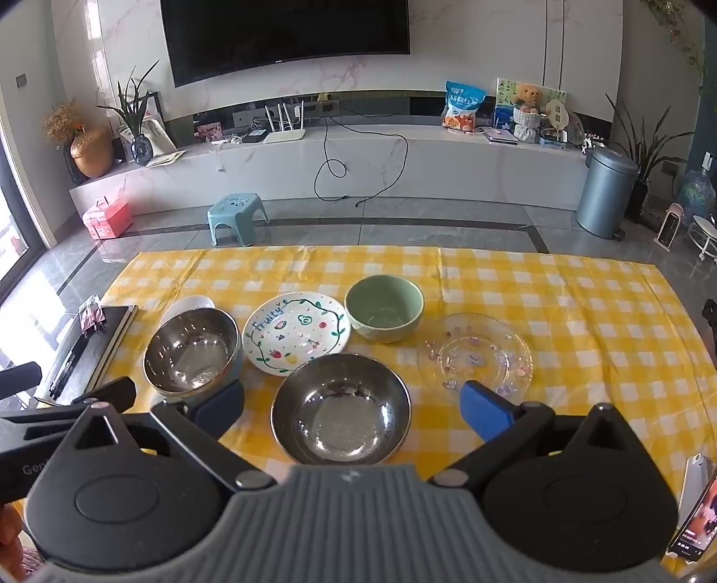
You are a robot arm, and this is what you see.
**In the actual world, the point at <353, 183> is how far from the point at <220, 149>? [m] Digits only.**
0.71

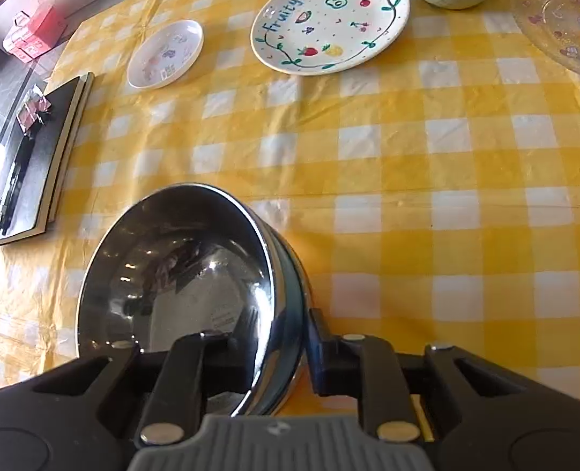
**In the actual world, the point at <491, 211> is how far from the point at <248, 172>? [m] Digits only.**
0.18

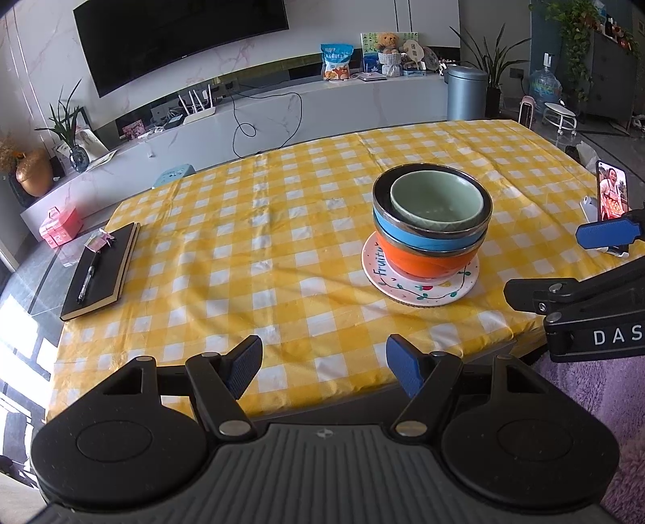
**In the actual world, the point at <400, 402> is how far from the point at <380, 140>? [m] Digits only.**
0.56

